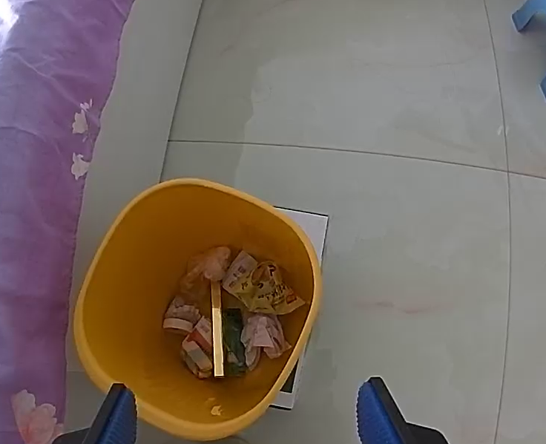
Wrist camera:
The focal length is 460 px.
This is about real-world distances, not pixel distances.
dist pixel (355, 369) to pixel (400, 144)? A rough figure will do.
410 millimetres.
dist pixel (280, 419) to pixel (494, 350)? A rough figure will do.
383 millimetres.
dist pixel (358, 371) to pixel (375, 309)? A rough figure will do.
106 millimetres.
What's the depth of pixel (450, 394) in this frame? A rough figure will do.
678 millimetres.
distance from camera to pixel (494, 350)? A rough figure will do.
692 millimetres.
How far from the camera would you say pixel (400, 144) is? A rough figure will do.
816 millimetres.
